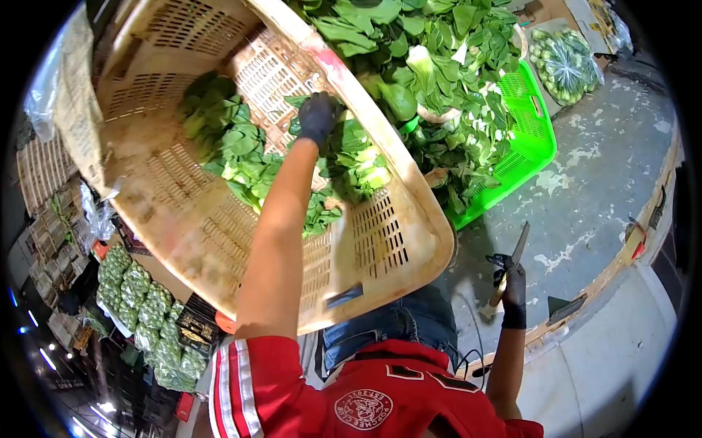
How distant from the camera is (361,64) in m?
0.375

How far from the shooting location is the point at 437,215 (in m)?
0.271

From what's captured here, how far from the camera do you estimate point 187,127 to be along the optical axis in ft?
1.554

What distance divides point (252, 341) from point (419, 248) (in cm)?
30.1

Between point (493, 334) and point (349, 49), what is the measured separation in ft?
2.607

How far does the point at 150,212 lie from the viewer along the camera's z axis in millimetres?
341

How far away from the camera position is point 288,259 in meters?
0.258

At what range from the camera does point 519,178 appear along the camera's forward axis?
2.613 feet

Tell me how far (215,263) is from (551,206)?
3.715ft

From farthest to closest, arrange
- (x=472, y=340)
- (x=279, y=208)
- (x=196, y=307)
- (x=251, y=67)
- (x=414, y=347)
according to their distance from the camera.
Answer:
(x=196, y=307) > (x=472, y=340) > (x=251, y=67) > (x=414, y=347) > (x=279, y=208)

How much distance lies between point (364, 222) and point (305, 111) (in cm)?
29.9

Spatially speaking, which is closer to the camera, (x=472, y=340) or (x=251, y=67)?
(x=251, y=67)

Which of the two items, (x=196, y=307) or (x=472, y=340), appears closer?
(x=472, y=340)

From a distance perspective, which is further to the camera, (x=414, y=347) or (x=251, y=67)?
(x=251, y=67)

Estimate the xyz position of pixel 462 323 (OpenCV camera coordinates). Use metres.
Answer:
(0.387, 0.357, 0.636)

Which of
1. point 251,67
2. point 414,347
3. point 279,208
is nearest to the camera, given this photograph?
point 279,208

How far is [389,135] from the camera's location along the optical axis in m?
0.222

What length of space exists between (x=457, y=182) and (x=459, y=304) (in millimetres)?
469

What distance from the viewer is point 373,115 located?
21.2 cm

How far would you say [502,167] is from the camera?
2.837 ft

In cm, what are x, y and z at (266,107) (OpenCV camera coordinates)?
(-21.7, -29.6, 51.5)

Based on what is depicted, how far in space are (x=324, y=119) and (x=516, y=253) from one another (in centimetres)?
50.0

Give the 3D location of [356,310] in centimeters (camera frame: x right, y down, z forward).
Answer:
(1.4, 16.6, 38.6)
